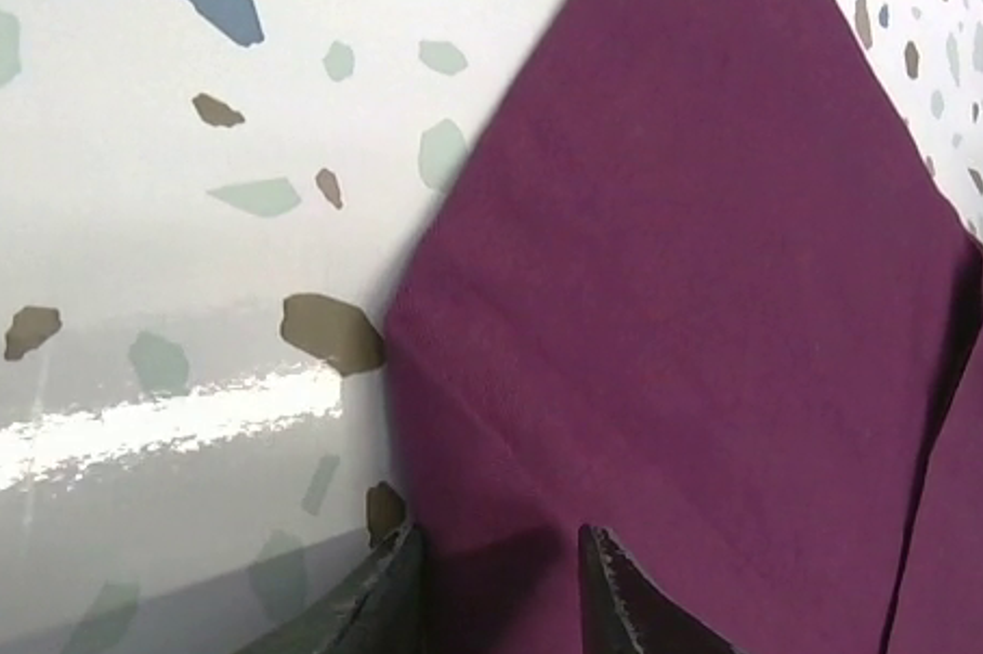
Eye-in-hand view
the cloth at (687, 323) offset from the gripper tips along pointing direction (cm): 7.2
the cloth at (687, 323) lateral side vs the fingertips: right
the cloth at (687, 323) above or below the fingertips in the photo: above
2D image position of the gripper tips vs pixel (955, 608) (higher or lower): higher
